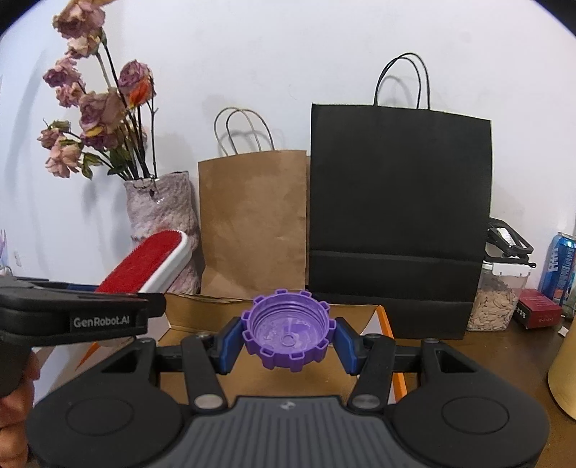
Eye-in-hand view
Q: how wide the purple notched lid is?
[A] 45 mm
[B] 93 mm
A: A
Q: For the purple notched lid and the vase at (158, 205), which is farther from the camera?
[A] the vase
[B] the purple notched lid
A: A
